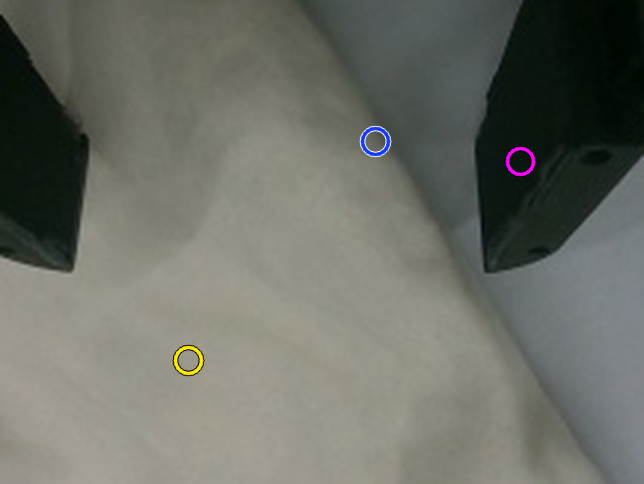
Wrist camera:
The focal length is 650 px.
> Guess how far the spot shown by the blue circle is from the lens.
8.4 cm
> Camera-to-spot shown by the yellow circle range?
11.8 cm
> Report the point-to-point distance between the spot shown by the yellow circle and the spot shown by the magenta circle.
7.2 cm
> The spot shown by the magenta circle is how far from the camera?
7.4 cm
